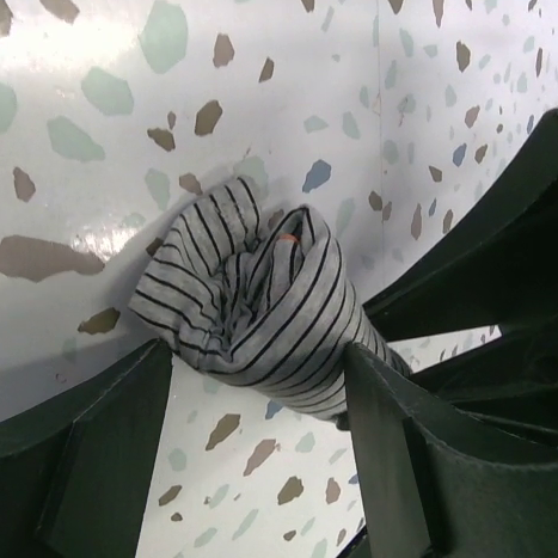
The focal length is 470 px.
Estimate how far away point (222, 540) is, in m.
0.207
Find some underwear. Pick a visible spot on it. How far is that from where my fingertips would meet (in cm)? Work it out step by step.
Where the fingertips would meet: pixel (256, 352), depth ~ 14.8 cm
Underwear: pixel (251, 295), depth ~ 15.4 cm
Forward = object depth - fingertip depth = 15.4 - 14.8 = 0.6 cm
Right of the fingertips ~ -0.2 cm
Down from the fingertips ~ -1.8 cm
Straight-line distance = sqrt(forward**2 + right**2 + down**2) = sqrt(0.6**2 + (-0.2)**2 + (-1.8)**2) = 1.9 cm
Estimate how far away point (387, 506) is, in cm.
9.2
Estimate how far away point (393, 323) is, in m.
0.192
